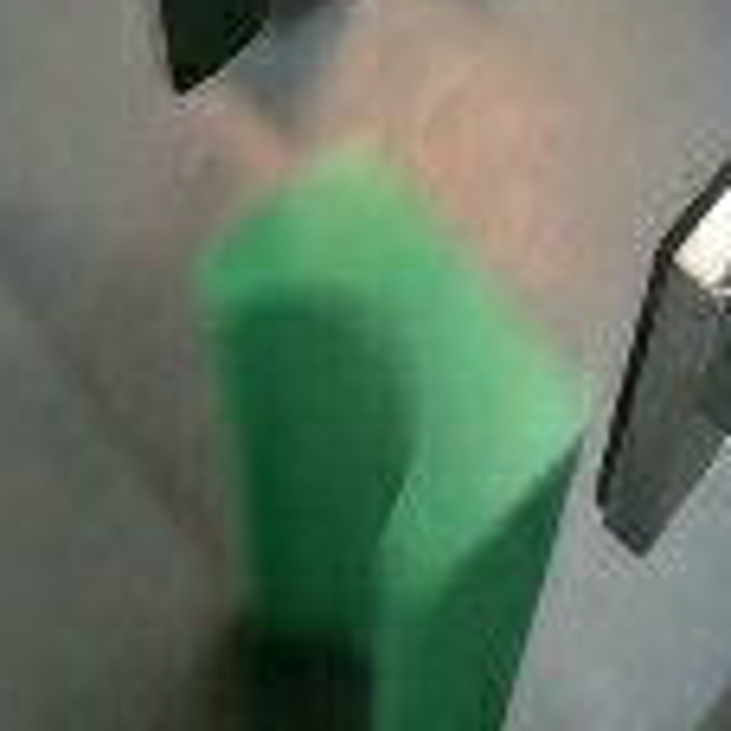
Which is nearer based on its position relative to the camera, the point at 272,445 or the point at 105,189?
the point at 272,445

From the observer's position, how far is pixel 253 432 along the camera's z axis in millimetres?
183

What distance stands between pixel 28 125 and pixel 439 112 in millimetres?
131

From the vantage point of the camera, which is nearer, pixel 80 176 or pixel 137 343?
pixel 137 343

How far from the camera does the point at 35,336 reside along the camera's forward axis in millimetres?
268

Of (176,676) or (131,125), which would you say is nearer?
(176,676)

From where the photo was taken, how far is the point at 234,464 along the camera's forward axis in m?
0.190

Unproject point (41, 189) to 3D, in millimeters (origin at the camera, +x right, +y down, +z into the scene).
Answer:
(-99, -40, 307)

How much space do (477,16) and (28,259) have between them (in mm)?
160

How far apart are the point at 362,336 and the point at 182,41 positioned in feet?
0.153

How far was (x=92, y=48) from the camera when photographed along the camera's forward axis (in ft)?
1.100

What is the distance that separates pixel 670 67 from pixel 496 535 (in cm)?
22.4

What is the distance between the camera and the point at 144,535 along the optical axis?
0.764 feet

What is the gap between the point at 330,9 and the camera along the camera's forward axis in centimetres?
34.4

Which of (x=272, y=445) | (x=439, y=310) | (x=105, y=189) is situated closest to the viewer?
(x=439, y=310)

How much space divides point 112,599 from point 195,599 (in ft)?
0.078

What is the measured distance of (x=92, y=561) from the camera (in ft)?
0.707

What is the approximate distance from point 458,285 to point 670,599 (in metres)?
0.118

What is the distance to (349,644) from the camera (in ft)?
0.772

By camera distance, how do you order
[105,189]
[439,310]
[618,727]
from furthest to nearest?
[105,189]
[618,727]
[439,310]

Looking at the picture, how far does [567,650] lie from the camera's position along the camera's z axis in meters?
0.241

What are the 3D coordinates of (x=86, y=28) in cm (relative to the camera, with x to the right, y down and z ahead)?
(-9.4, -8.5, 34.0)

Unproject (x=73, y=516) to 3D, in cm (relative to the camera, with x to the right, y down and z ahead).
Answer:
(-6.5, 2.5, 22.3)
